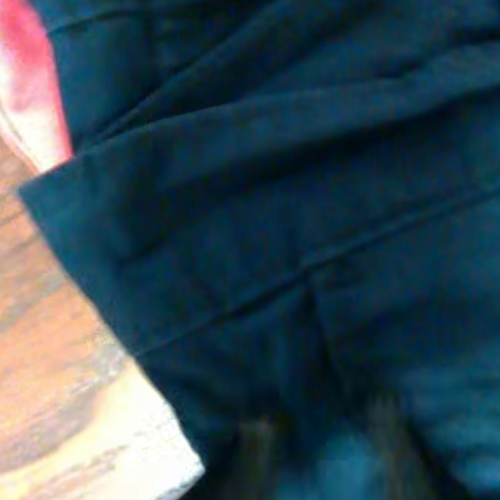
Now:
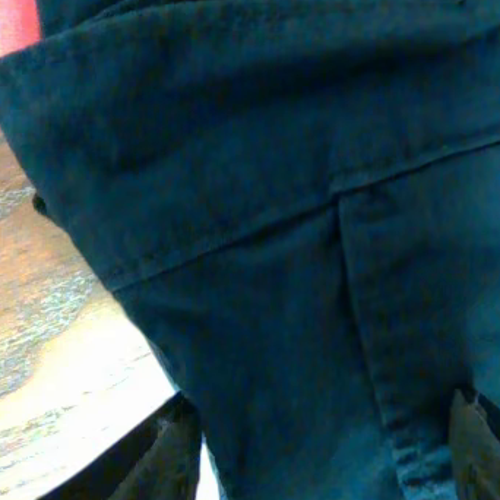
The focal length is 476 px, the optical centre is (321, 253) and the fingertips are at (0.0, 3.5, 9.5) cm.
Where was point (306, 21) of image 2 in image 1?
[268, 120]
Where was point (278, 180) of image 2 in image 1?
[256, 260]
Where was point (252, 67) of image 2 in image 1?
[226, 165]
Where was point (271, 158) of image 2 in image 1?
[252, 241]
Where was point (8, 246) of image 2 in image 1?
[65, 311]
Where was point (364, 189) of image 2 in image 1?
[332, 260]
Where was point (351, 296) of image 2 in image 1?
[330, 354]
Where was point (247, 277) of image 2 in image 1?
[240, 342]
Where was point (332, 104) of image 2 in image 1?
[299, 189]
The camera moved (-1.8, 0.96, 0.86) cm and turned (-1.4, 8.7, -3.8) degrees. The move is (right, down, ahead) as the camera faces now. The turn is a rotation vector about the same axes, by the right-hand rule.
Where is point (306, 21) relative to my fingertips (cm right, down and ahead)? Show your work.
In image 1: (268, 120)
Lens distortion: small
Corrected for the turn = (268, 120) rotated by (1.4, -8.7, 3.8) degrees = (202, 98)
Shift in x = 202 − 306 = -104 px
Pixels from centre = 202 − 321 = -119 px
Depth = (focal length × move right − pixels from centre × move ahead) / shift = (476 × (-1.8) − (-119) × 0.86) / (-104) = (-856.8 − (-102.34)) / (-104) = -754.46 / (-104) = 7.3 cm
Right of the camera = (x − centre x) × depth / focal length = (306 − 321) × 7.3 / 476 = -0.2 cm
Down from the camera = (y − centre y) × depth / focal length = (21 − 253) × 7.3 / 476 = -3.6 cm
Offset = (right, down, depth) − fingertips = (-0.2, -3.6, 7.3) − (0.0, 3.5, 9.5) = (-0.2, -7.1, -2.2) cm
Would closing now pinch that exact spot? no
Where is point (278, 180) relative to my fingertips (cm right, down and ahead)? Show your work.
In image 1: (256, 260)
Lens distortion: small
Corrected for the turn = (256, 260) rotated by (1.4, -8.7, 3.8) degrees = (180, 241)
Shift in x = 180 − 278 = -98 px
Pixels from centre = 180 − 321 = -141 px
Depth = (focal length × move right − pixels from centre × move ahead) / shift = (476 × (-1.8) − (-141) × 0.86) / (-98) = (-856.8 − (-121.26)) / (-98) = -735.54 / (-98) = 7.5 cm
Right of the camera = (x − centre x) × depth / focal length = (278 − 321) × 7.5 / 476 = -0.7 cm
Down from the camera = (y − centre y) × depth / focal length = (180 − 253) × 7.5 / 476 = -1.2 cm
Offset = (right, down, depth) − fingertips = (-0.7, -1.2, 7.5) − (0.0, 3.5, 9.5) = (-0.7, -4.7, -2.0) cm
Would closing now pinch that exact spot? no
